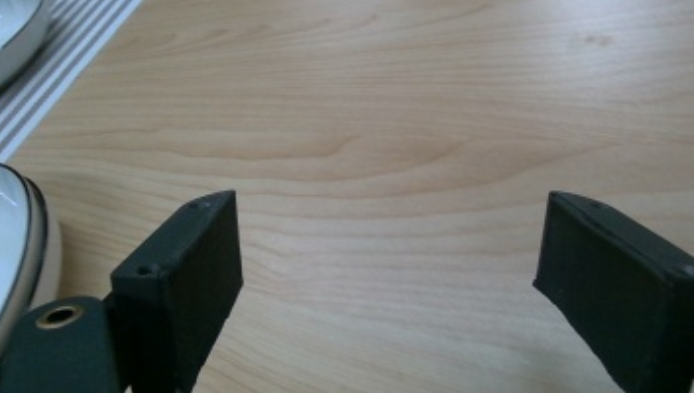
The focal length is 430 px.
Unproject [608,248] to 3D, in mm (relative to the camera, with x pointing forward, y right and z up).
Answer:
(75, 47, -9)

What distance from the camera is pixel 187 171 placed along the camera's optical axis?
235 millimetres

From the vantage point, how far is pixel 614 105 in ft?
0.57

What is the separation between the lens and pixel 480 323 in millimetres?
144

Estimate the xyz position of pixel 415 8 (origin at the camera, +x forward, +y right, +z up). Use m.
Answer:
(0.250, 0.041, 0.111)

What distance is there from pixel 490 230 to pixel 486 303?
28mm

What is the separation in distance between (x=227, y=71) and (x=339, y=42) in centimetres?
7.7

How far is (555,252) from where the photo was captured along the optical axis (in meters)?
0.09

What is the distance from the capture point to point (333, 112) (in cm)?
22.4

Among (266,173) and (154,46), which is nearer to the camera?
(266,173)

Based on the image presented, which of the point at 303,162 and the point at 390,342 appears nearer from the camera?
the point at 390,342

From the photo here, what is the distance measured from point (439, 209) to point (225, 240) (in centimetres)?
10.4

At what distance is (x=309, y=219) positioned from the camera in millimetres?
191

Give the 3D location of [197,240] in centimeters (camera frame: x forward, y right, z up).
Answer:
(7.6, -2.6, -0.8)

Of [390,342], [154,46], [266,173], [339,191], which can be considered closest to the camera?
[390,342]

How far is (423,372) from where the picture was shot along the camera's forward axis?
0.464 feet

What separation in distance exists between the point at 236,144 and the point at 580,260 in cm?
18.9

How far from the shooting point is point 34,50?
37.3cm

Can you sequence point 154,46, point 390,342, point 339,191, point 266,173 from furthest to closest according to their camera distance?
point 154,46 → point 266,173 → point 339,191 → point 390,342

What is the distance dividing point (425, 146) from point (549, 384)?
4.16 inches

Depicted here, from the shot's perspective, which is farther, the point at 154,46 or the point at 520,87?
the point at 154,46

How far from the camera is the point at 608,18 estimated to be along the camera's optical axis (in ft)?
0.65

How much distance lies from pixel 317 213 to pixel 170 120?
13.5cm
